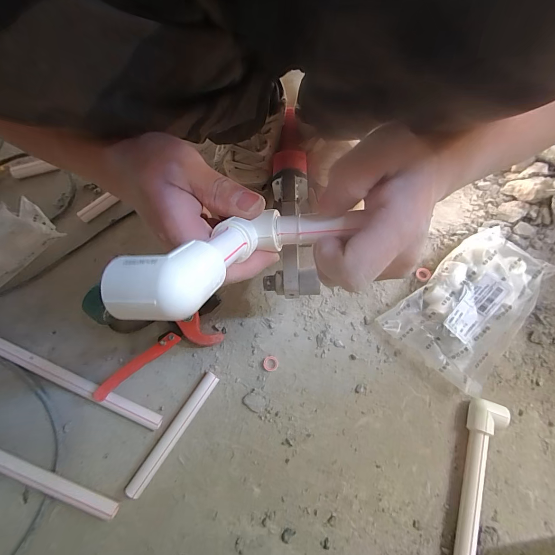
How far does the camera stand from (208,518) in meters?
0.380

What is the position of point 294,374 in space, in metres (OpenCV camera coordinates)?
(0.024, 0.140, 0.434)

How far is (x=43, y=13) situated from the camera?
0.129 metres

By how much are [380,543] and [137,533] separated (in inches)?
11.86

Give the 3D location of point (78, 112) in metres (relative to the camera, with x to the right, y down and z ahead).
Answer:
(-0.117, -0.098, 0.178)

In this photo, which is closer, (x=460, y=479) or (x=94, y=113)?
(x=94, y=113)

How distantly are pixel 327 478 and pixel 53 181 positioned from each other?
64.6 cm

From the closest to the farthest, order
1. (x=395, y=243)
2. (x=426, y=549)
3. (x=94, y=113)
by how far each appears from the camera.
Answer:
1. (x=395, y=243)
2. (x=94, y=113)
3. (x=426, y=549)

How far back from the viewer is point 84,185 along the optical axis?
0.521m

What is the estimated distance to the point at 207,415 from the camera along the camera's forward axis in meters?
0.422

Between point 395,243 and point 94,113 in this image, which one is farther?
point 94,113

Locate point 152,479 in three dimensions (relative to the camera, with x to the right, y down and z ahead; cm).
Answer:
(-16.2, 26.3, 39.2)

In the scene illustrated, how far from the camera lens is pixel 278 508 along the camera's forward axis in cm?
38.1

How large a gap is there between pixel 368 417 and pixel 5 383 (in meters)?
0.523

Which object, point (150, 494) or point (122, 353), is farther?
point (122, 353)

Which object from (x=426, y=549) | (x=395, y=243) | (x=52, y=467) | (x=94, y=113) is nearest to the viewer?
(x=395, y=243)

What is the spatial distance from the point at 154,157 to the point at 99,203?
379 mm

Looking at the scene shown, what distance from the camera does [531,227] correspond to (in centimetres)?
47.2

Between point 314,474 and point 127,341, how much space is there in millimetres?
322

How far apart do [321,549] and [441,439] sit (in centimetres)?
20.4

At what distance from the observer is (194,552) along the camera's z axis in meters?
0.368

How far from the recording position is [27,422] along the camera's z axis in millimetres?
420

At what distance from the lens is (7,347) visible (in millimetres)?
437
